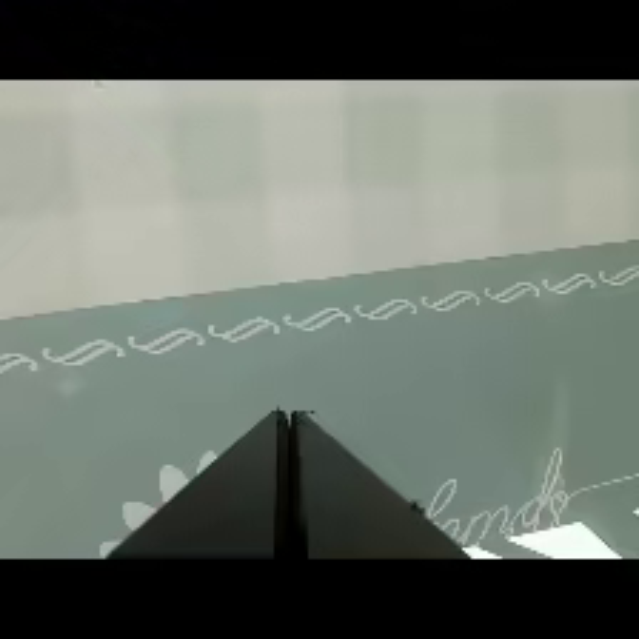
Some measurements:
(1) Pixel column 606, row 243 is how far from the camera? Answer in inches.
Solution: 14.4 inches, roughly.
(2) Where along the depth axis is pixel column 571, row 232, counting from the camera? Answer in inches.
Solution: Its depth is about 14.1 inches.
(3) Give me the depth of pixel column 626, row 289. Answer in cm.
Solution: About 37.5 centimeters.
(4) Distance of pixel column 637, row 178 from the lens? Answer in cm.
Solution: It's 36.7 centimeters away.
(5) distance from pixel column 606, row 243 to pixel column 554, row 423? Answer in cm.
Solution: approx 10.0 centimeters
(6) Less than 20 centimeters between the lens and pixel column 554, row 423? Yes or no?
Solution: no
